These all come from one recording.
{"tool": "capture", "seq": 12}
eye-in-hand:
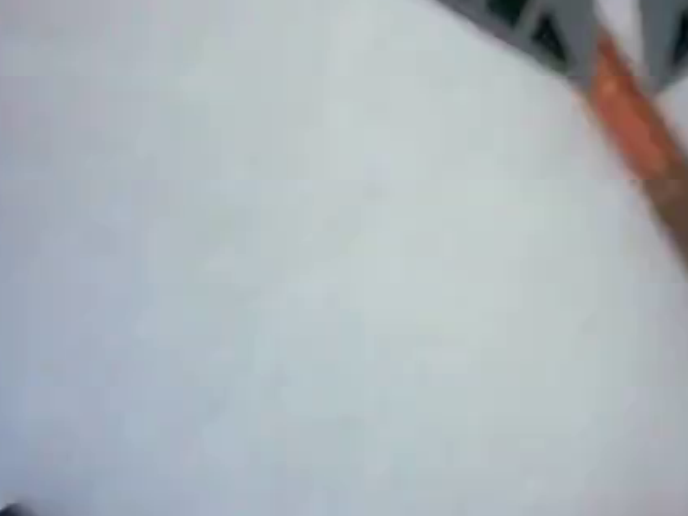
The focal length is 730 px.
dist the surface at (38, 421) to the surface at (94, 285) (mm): 50
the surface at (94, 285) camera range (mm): 258
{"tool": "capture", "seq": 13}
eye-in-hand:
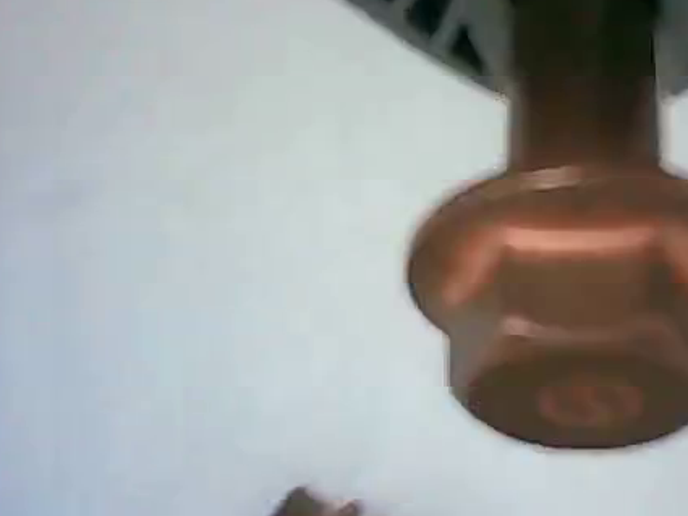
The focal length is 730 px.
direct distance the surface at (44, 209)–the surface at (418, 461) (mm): 154
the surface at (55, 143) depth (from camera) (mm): 256
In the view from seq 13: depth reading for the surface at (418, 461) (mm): 244
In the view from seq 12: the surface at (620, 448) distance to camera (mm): 246
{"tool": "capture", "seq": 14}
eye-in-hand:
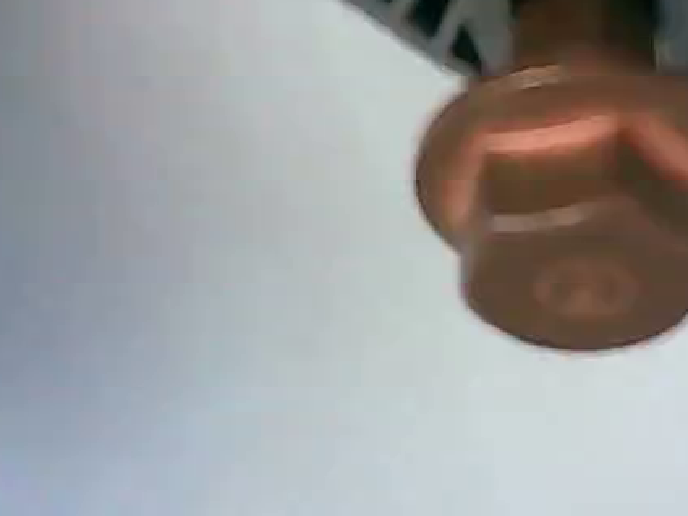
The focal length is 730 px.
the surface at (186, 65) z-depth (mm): 286
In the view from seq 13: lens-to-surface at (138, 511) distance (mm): 266
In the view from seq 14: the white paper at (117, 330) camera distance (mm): 294
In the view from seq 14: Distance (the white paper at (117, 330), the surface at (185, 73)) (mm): 104
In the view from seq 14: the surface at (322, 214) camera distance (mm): 281
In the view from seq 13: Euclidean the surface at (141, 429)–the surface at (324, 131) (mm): 122
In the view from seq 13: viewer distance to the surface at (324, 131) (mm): 237
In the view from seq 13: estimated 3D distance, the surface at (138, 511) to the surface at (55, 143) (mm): 131
